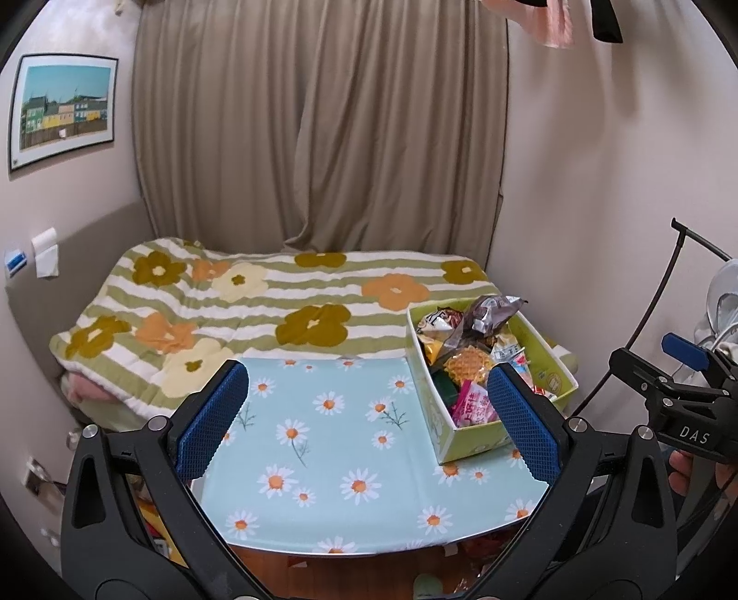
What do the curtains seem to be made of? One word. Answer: Fabric
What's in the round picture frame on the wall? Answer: The frame is rectangular; it shows colorful buildings.
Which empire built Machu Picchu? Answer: The Inca Empire
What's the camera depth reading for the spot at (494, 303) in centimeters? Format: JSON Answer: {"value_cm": 51.3}
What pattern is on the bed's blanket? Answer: It has green and white stripes with large flowers.
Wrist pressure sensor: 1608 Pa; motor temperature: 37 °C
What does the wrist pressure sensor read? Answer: The wrist pressure sensor reads 1608 Pa.
